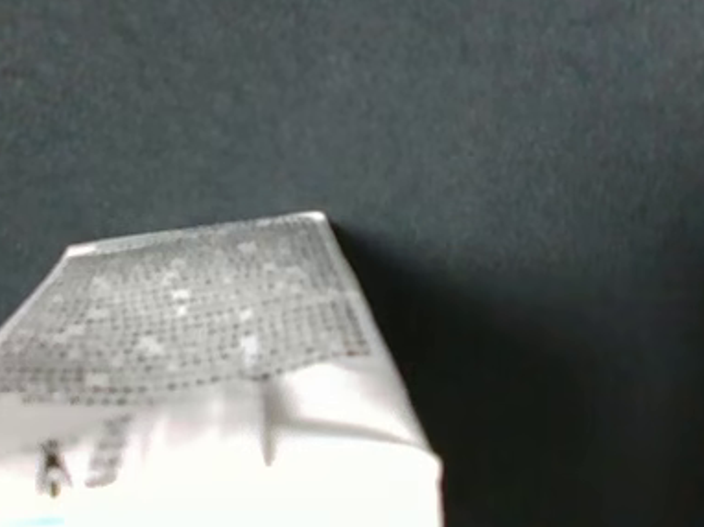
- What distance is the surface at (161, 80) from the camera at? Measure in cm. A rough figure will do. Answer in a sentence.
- Along the camera's viewing axis, the surface at (161, 80) is 17 centimeters out.
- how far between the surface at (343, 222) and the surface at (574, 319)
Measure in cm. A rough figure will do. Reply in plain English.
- Straight-line distance, the surface at (343, 222) to the surface at (574, 319): 4 centimeters.
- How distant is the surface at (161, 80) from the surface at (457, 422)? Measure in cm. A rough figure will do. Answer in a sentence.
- distance from the surface at (457, 422) to the surface at (161, 80) is roughly 7 centimeters
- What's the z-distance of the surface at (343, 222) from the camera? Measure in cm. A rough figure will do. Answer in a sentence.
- The surface at (343, 222) has a depth from the camera of 18 centimeters.
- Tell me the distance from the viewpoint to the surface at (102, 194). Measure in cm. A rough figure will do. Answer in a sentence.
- From the viewpoint of this photo, the surface at (102, 194) is 18 centimeters away.
